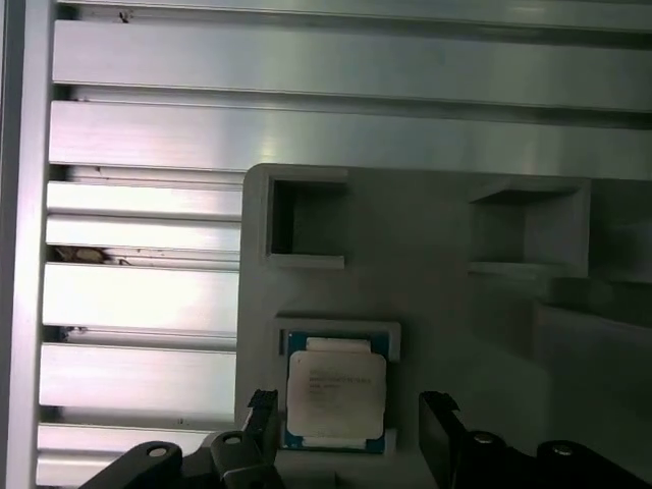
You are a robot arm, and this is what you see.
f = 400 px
- direct distance the spot at pixel (634, 54)–the spot at pixel (124, 180) (inches): 10.2
- direct distance the spot at pixel (17, 300)–the spot at pixel (295, 365) (inches): 5.6
- direct distance the spot at pixel (59, 132)–the spot at pixel (300, 109) (inches): 4.7
- depth of the spot at pixel (295, 365) (inches): 6.9
- range to the spot at pixel (634, 54) (inches): 7.7
- the spot at pixel (59, 132) depth (from camera) (inches): 7.7
- estimated depth of the spot at pixel (300, 109) (inches): 7.8
